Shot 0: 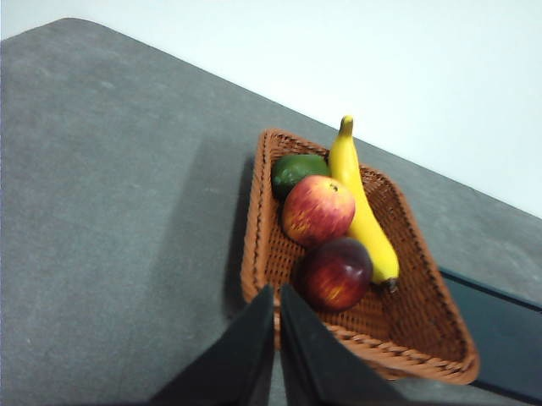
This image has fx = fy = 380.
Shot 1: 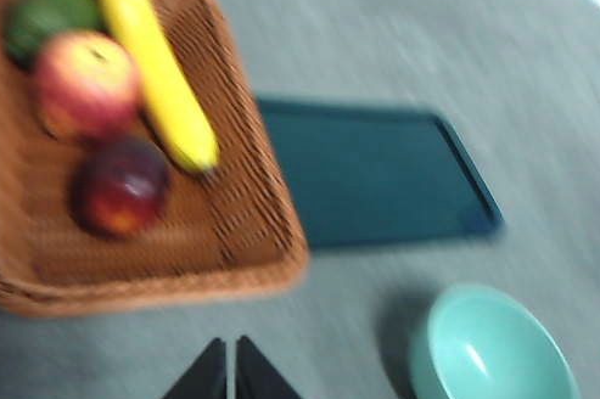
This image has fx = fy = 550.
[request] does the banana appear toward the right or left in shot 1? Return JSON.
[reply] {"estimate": "left"}
